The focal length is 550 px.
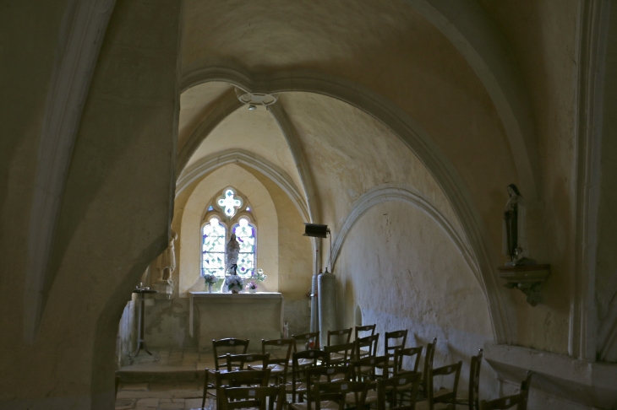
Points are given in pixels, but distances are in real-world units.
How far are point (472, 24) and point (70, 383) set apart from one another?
4.26 meters

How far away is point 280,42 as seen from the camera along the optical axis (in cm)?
689

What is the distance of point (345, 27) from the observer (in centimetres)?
620

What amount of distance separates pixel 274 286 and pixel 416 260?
6.11 metres

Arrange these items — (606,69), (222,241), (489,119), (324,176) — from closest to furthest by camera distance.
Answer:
(606,69)
(489,119)
(324,176)
(222,241)

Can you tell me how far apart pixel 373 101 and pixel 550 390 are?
389 centimetres

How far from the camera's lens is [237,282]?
39.2ft

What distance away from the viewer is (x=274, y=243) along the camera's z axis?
523 inches

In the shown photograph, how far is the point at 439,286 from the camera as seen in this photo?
6957mm

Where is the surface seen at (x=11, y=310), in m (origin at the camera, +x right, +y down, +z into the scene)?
(-1.70, 0.60, 3.16)

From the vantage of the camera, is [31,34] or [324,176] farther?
[324,176]

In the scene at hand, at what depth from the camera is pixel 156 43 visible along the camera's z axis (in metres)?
3.49

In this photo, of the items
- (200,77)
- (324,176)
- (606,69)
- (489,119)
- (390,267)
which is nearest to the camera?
(606,69)

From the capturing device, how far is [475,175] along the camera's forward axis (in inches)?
233

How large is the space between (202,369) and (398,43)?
616 centimetres

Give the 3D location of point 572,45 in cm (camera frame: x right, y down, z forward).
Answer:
(204, -123, 425)

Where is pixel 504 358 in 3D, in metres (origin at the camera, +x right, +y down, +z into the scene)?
(1.93, 1.51, 5.43)

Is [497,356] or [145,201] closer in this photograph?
[145,201]

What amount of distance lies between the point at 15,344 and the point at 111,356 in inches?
22.4

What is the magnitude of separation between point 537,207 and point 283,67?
3.98 meters

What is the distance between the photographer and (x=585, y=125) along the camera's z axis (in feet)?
14.1

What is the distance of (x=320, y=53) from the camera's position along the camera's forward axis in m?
6.99

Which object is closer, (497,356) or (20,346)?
(20,346)
